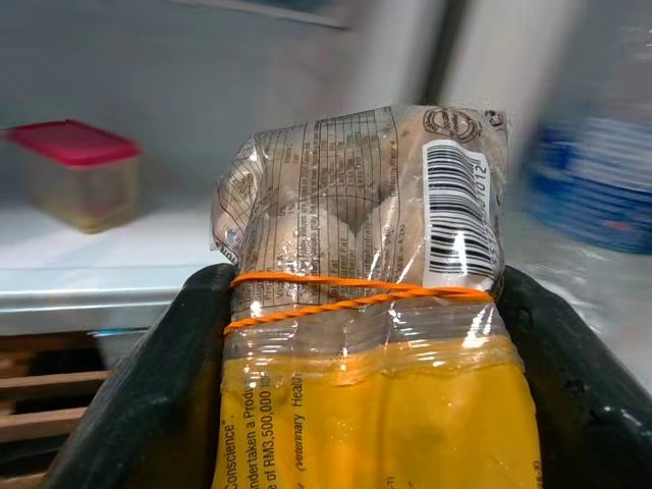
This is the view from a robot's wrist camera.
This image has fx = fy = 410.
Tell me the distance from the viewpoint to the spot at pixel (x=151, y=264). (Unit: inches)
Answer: 13.4 inches
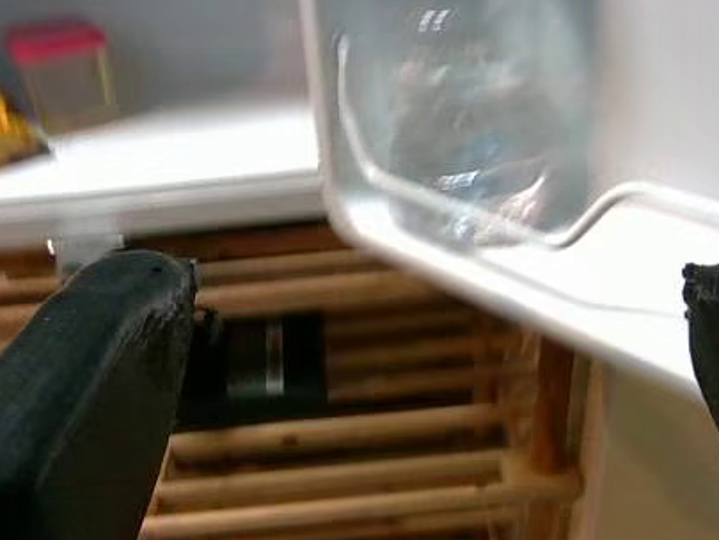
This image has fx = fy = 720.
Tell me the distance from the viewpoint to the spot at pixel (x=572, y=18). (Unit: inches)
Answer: 9.2 inches
